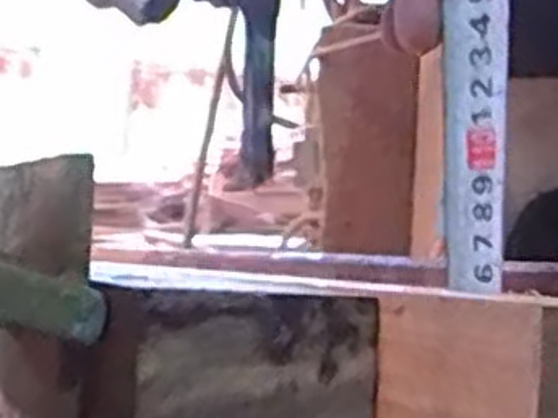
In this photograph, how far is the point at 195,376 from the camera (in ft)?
0.905

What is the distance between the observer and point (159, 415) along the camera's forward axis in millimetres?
270

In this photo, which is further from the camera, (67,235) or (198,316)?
(67,235)

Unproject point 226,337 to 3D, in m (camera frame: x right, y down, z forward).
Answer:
(-0.014, 0.035, 0.280)

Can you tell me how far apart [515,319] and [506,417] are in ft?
0.079

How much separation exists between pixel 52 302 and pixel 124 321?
2.2 cm

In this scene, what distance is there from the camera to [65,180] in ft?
1.008

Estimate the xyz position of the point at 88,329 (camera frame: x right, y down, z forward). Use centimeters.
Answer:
(-5.3, 3.4, 28.4)

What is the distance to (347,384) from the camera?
0.297m

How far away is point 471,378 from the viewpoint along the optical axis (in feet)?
0.874

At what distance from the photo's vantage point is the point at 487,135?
13.21 inches

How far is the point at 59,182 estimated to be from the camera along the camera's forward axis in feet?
1.016

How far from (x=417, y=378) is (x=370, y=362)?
19 millimetres

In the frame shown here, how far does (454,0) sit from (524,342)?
5.23 inches

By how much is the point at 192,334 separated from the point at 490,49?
135 millimetres

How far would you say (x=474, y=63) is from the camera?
33.7 centimetres

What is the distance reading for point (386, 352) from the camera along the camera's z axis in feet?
0.975

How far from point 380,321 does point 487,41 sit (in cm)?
9.9

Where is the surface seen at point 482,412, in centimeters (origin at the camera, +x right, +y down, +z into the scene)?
(5.1, 5.2, 26.1)
